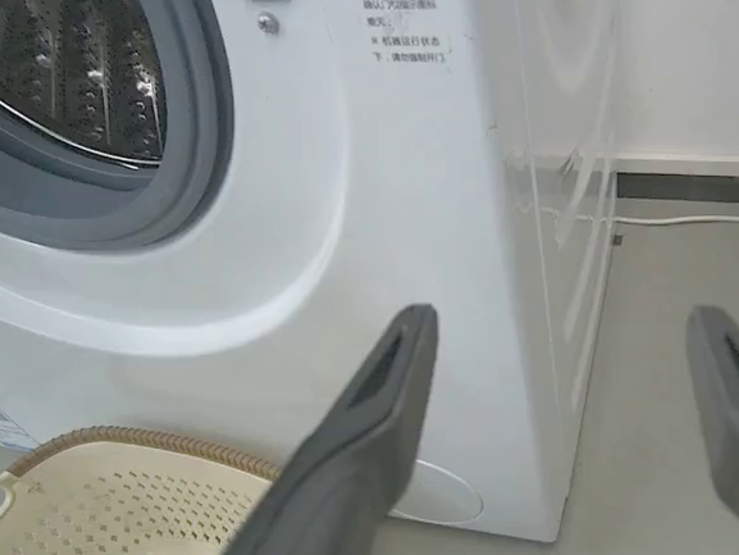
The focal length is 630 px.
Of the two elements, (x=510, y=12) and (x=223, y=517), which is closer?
(x=510, y=12)

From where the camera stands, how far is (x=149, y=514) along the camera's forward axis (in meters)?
0.637

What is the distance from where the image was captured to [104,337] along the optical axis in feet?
1.745

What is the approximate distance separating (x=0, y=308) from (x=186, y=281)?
0.181 meters

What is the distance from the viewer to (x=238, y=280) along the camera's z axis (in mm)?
437

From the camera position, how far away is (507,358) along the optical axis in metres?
0.356

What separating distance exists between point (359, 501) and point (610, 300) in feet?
2.319

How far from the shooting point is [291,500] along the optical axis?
0.078m

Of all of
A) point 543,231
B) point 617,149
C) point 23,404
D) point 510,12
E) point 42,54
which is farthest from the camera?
point 617,149

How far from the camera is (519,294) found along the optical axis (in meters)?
0.324

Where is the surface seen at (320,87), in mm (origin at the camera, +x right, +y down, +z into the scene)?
(-21, -88, 306)

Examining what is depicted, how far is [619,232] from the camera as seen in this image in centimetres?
80.6

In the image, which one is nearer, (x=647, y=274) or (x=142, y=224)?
(x=142, y=224)

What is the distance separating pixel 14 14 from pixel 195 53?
0.959ft

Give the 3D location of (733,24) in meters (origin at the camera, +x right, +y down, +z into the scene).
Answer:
(0.410, -0.296, 0.644)

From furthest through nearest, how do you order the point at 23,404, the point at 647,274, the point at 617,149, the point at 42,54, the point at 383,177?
the point at 617,149 → the point at 647,274 → the point at 23,404 → the point at 42,54 → the point at 383,177

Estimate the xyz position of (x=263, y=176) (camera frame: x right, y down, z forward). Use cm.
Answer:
(-5.4, -5.5, 36.6)

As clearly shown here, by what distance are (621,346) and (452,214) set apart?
1.491ft

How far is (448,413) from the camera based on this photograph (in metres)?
0.418

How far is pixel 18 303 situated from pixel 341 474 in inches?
21.30

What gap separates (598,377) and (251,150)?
1.503 ft

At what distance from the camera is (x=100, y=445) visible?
58.7 cm
